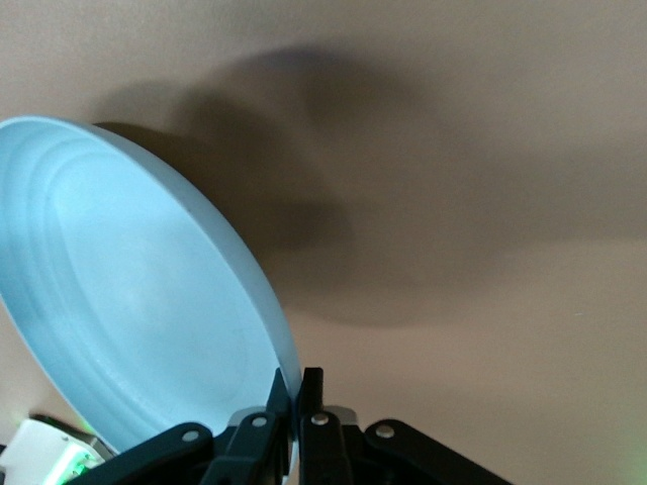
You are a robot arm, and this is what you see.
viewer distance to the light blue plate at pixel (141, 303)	7.4 in
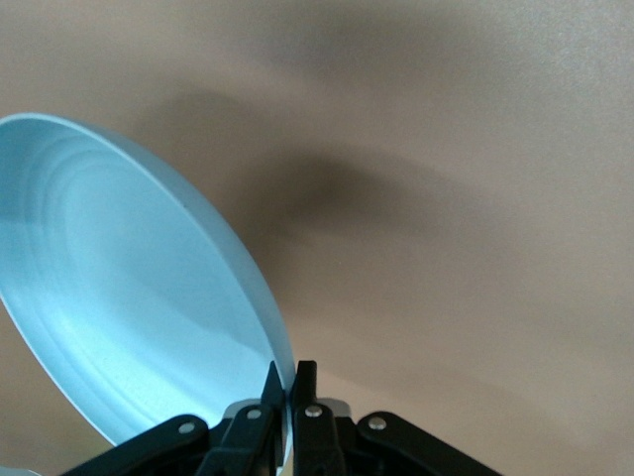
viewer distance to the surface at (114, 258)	7.2 in
